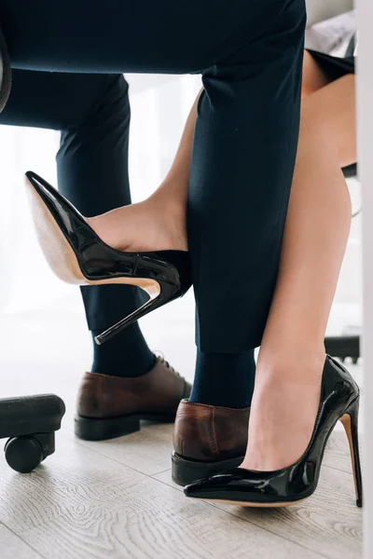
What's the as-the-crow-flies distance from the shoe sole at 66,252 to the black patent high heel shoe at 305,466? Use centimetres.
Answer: ~35.4 centimeters
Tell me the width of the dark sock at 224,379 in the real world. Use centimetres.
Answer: ~7.8 centimeters
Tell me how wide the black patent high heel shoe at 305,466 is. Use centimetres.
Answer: ~8.0 centimeters
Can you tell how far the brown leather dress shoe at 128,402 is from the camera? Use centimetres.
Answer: ~134.9 centimeters
